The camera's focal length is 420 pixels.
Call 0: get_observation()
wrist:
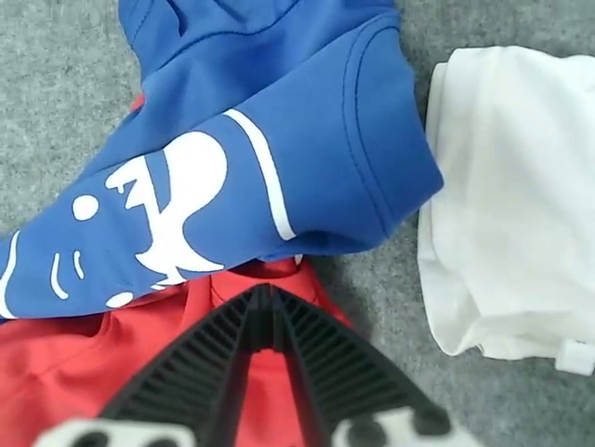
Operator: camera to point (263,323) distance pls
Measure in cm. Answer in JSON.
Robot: {"estimate_cm": 11.7}
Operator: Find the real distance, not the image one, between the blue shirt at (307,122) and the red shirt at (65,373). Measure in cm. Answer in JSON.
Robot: {"estimate_cm": 13.6}
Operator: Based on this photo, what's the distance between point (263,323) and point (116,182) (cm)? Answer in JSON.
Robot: {"estimate_cm": 9.0}
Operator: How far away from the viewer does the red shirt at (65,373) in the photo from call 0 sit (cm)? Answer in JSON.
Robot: {"estimate_cm": 16.8}
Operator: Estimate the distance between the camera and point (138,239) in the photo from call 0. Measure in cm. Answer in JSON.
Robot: {"estimate_cm": 16.2}
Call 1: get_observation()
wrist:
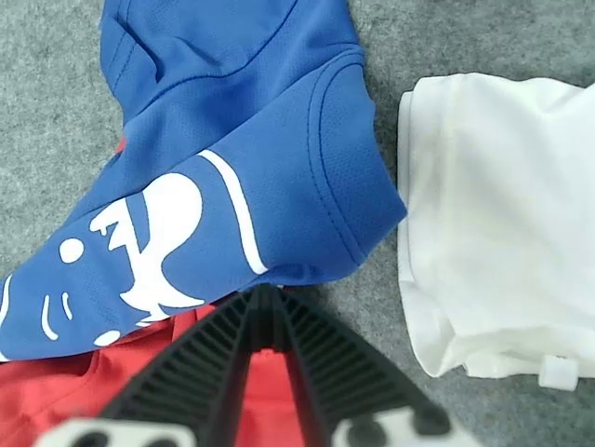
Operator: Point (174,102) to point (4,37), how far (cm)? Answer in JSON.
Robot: {"estimate_cm": 12.9}
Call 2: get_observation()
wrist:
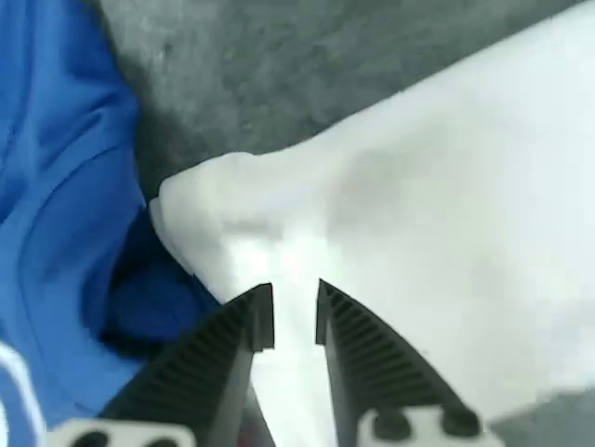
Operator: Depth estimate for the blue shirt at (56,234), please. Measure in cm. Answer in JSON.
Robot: {"estimate_cm": 10.1}
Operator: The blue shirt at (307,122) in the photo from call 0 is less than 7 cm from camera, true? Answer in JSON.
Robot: {"estimate": false}
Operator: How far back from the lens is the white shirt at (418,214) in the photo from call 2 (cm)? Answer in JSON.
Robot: {"estimate_cm": 15.0}
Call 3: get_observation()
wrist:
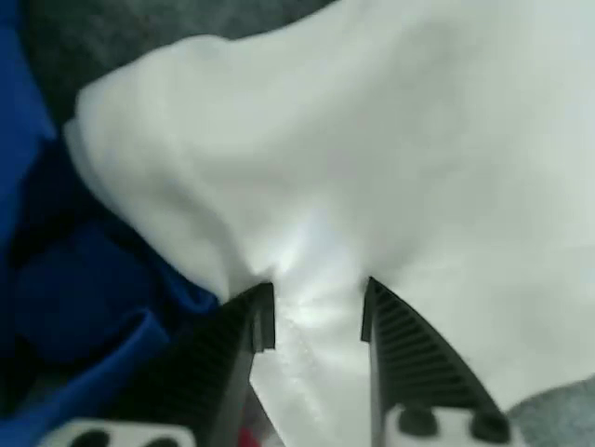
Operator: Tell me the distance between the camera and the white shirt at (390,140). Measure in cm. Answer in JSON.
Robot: {"estimate_cm": 10.5}
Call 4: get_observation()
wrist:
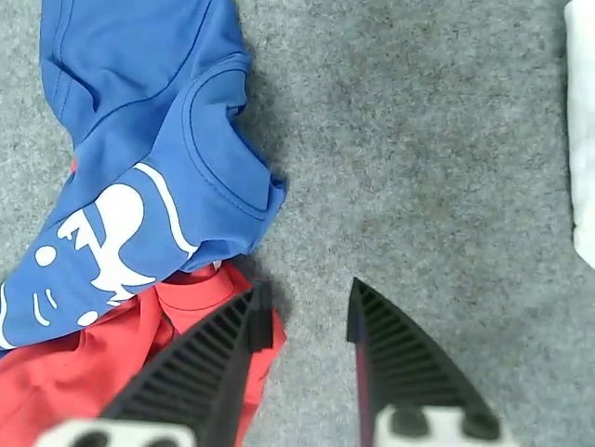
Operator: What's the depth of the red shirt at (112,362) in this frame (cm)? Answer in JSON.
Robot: {"estimate_cm": 23.3}
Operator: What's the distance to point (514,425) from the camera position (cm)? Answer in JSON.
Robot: {"estimate_cm": 25.8}
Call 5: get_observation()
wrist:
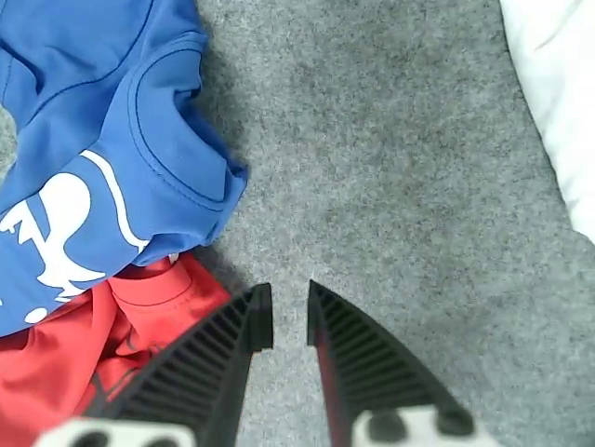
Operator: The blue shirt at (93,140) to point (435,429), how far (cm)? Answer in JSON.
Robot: {"estimate_cm": 20.4}
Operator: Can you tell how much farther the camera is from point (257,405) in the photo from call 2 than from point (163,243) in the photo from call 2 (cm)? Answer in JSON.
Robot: {"estimate_cm": 3.4}
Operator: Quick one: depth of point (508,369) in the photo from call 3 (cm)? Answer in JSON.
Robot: {"estimate_cm": 15.3}
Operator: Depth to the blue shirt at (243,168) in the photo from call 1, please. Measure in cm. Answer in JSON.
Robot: {"estimate_cm": 15.9}
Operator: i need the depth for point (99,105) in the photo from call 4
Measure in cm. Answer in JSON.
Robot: {"estimate_cm": 23.7}
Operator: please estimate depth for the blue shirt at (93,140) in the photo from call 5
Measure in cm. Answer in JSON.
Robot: {"estimate_cm": 21.3}
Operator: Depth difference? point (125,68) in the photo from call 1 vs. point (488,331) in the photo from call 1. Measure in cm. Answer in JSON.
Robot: {"estimate_cm": 2.9}
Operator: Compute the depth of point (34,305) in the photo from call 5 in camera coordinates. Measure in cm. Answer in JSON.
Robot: {"estimate_cm": 21.2}
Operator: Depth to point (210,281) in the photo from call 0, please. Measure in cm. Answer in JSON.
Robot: {"estimate_cm": 18.0}
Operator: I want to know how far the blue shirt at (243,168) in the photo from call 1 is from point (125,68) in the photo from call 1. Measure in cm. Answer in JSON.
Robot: {"estimate_cm": 9.3}
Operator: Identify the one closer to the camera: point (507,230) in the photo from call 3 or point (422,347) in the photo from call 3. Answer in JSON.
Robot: {"estimate": "point (422,347) in the photo from call 3"}
